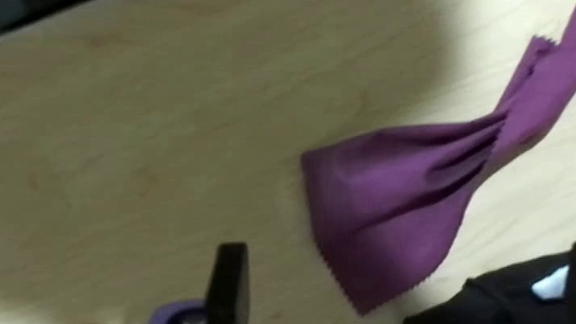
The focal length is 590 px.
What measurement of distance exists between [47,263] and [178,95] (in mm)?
109

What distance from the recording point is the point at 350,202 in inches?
11.86

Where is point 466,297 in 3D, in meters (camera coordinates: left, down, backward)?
(-0.087, 0.066, -0.281)

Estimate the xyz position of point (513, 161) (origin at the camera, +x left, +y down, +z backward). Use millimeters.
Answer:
(-117, 0, -305)

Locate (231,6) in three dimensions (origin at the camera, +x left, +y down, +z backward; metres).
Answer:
(0.029, -0.078, -0.307)

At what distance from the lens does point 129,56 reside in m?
0.305

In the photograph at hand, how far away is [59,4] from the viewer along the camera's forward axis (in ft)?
3.340

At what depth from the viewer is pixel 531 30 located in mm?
308

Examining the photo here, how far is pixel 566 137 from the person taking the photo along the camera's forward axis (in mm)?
306

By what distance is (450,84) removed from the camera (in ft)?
1.006

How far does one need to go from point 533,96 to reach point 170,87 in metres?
0.185

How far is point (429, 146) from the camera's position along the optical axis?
0.968ft

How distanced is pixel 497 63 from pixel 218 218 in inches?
6.48

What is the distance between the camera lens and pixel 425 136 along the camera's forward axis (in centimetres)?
29.2

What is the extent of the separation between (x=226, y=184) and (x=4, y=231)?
0.115 m

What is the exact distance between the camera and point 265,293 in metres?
0.302

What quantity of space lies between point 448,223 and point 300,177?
0.260ft

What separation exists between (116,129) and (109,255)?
0.211ft
